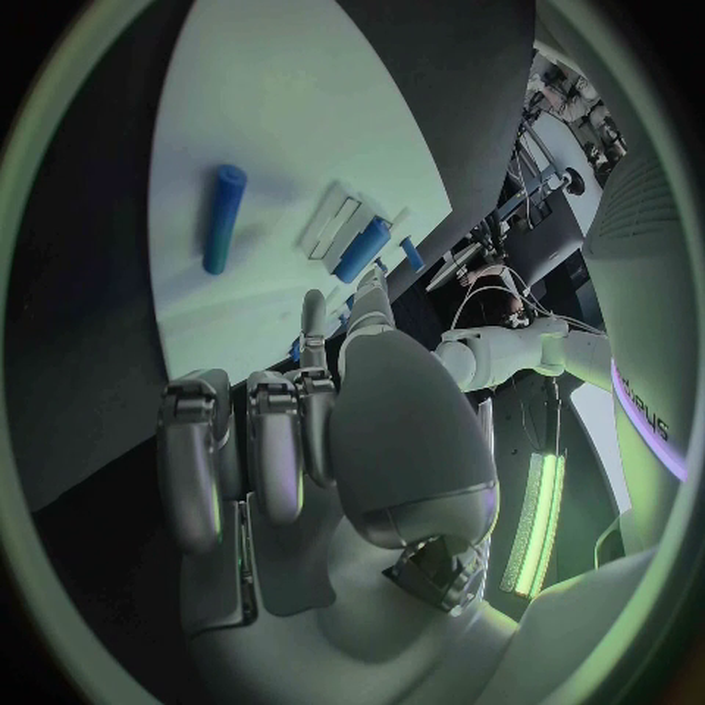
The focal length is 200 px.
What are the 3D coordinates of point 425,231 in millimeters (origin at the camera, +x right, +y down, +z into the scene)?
(134, -164, 299)

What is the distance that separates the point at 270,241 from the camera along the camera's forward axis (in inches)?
5.09

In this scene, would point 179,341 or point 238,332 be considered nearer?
point 179,341

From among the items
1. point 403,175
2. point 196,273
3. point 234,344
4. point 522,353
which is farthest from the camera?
point 522,353

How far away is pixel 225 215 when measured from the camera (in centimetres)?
7.2

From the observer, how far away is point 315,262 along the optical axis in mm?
190

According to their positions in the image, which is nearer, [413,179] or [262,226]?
[262,226]

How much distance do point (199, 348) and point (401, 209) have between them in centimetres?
24.9

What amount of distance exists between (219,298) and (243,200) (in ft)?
0.244

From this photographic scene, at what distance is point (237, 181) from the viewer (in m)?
0.066

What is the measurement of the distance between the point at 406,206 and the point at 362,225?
0.089 m

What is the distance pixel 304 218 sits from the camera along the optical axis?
0.131m

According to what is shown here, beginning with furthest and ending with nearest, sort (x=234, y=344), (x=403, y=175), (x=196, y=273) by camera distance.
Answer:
(x=234, y=344), (x=403, y=175), (x=196, y=273)

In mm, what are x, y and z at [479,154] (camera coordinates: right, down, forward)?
(179, -211, 180)

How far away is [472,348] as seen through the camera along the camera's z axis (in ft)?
1.175

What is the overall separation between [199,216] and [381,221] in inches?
5.36

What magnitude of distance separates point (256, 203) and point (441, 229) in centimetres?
40.5

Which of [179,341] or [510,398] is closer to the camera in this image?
[179,341]

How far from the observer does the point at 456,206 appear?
30.2 centimetres

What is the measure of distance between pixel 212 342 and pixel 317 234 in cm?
13.9

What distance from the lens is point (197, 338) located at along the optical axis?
0.153 m

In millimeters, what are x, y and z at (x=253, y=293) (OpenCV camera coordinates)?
(-84, -42, 165)

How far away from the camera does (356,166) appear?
11.6 cm
